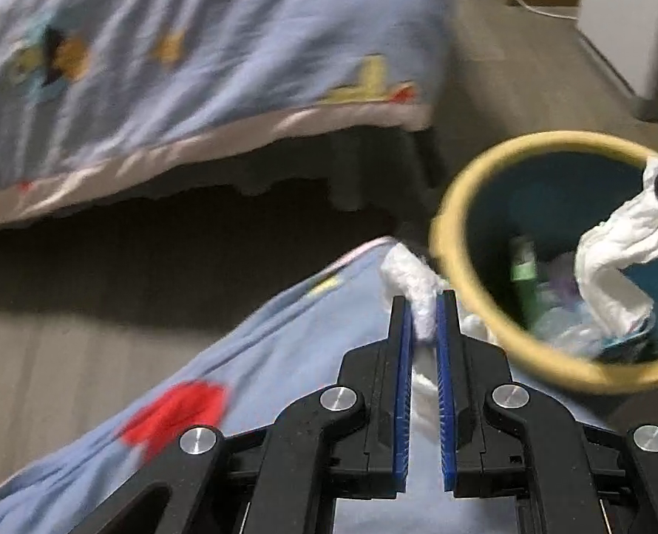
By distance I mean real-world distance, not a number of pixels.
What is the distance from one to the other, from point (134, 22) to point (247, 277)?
0.40 m

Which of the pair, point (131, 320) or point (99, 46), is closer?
point (99, 46)

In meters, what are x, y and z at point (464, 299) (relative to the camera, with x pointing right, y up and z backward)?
(0.092, -0.024, -0.304)

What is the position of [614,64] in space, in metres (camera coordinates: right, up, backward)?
(0.634, 0.449, -0.802)

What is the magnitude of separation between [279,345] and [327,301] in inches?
2.00

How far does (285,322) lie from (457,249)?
142 millimetres

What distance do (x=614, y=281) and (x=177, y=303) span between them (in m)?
0.61

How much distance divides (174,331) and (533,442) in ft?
2.14

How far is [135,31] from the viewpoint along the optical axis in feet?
1.39

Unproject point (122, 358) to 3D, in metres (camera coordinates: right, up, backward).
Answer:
(-0.321, -0.147, -0.643)

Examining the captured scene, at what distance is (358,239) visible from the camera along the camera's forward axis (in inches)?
27.42

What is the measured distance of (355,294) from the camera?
35.2 cm

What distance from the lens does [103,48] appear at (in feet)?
1.45

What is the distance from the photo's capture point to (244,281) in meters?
0.69

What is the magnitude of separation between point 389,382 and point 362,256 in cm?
29.5

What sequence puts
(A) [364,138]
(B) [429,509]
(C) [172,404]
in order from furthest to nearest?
(A) [364,138], (C) [172,404], (B) [429,509]

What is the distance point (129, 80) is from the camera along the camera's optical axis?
45.1 centimetres

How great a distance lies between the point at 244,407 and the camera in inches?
12.43

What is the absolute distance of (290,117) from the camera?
1.239 feet

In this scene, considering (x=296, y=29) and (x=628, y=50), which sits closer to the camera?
(x=296, y=29)

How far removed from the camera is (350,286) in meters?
0.36

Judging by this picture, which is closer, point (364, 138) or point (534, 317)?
point (534, 317)

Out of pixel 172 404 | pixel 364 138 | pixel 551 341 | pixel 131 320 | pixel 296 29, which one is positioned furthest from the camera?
pixel 131 320
